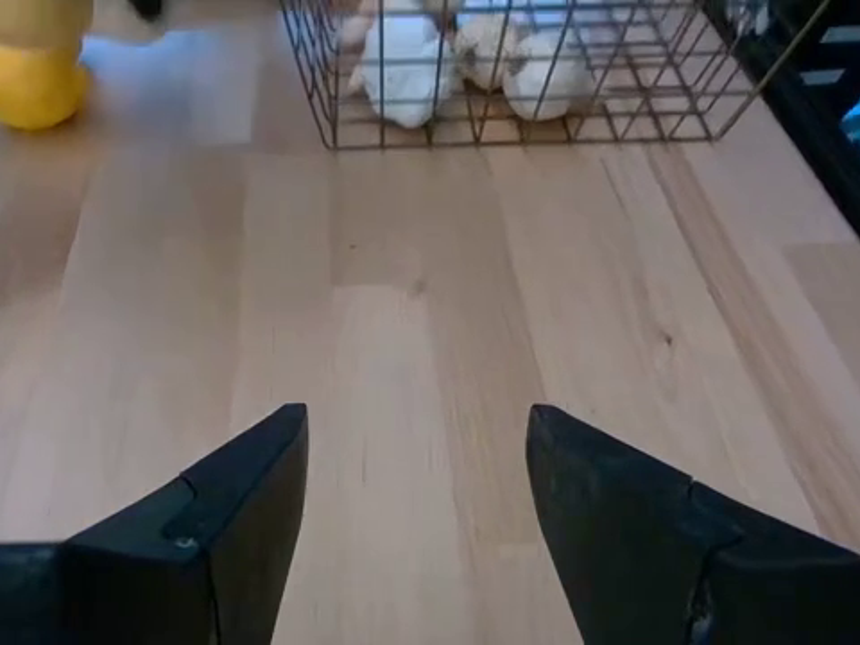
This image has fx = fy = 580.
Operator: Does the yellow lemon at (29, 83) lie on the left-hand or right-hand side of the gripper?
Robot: Left
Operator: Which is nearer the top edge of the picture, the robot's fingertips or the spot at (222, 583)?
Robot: The robot's fingertips
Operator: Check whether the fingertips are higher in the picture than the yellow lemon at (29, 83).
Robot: No
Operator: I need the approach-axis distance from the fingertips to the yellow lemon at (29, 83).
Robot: Approx. 26.5 centimetres
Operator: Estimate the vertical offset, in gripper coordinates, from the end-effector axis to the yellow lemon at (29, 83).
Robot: 7.5 centimetres up
